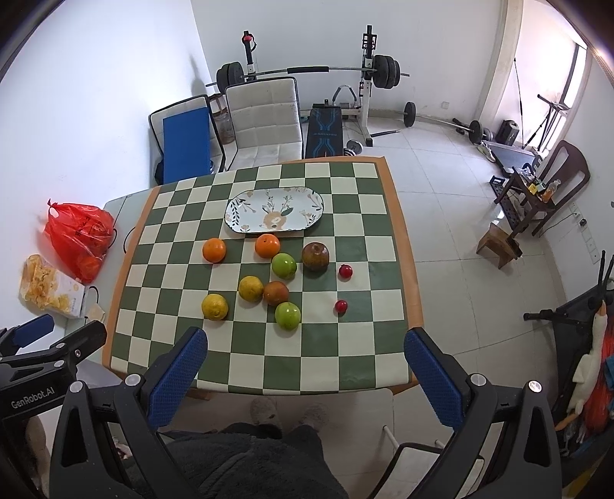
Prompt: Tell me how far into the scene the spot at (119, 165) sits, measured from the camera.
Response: approx. 85.3 cm

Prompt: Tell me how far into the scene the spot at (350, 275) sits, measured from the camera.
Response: approx. 54.2 cm

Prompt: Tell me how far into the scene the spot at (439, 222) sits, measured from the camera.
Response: approx. 147.3 cm

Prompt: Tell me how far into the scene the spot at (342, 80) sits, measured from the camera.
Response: approx. 177.7 cm

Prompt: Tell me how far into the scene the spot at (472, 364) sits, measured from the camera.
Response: approx. 100.9 cm

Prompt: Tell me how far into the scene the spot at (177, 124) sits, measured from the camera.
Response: approx. 103.3 cm

